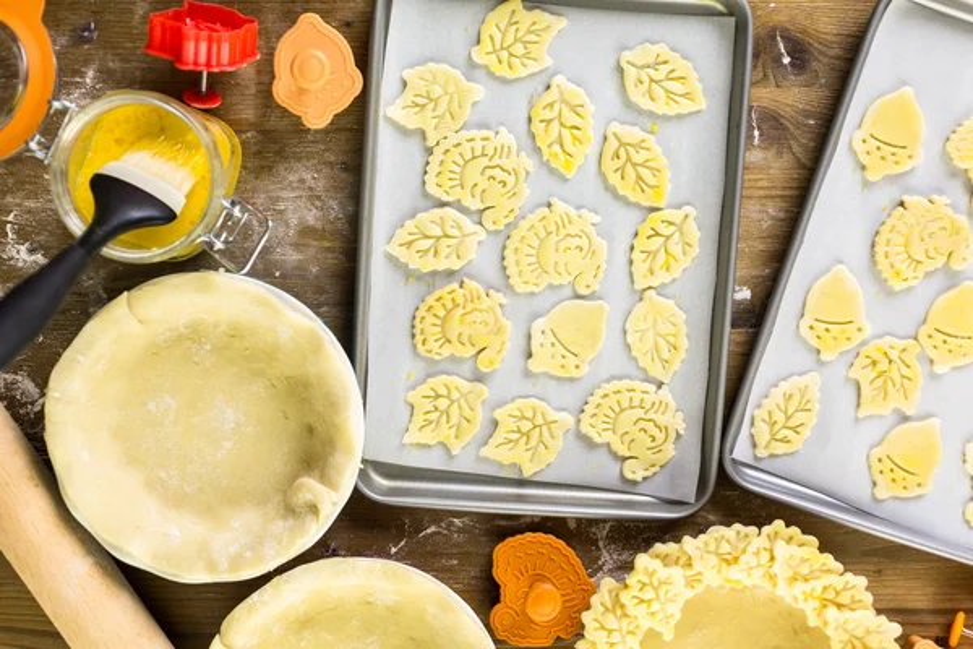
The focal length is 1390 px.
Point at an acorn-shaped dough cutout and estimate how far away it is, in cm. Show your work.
Pixel: (834, 313)
Opposite edges: (827, 361), (840, 265)
Size in pixels = √((840 - 827)² + (361 - 265)²) = 97 px
Actual size ≈ 6.6 cm
Distance = focal length · actual size / size in pixels = 1390 · 6.6 / 97 = 94.6 cm
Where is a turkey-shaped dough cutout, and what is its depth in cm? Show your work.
Pixel: (480, 174)
Opposite edges: (433, 150), (526, 198)
Size in pixels = √((526 - 433)² + (198 - 150)²) = 105 px
Actual size ≈ 7.0 cm
Distance = focal length · actual size / size in pixels = 1390 · 7.0 / 105 = 92.7 cm
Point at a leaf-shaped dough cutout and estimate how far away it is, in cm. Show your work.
Pixel: (563, 125)
Opposite edges: (560, 75), (566, 177)
Size in pixels = √((566 - 560)² + (177 - 75)²) = 102 px
Actual size ≈ 6.9 cm
Distance = focal length · actual size / size in pixels = 1390 · 6.9 / 102 = 94.0 cm
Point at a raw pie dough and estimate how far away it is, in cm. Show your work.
Pixel: (205, 429)
Opposite edges: (52, 383), (357, 471)
Size in pixels = √((357 - 52)² + (471 - 383)²) = 317 px
Actual size ≈ 20.1 cm
Distance = focal length · actual size / size in pixels = 1390 · 20.1 / 317 = 88.1 cm
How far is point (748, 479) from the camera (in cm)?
94.8
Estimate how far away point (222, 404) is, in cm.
89.8
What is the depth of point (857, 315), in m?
0.948
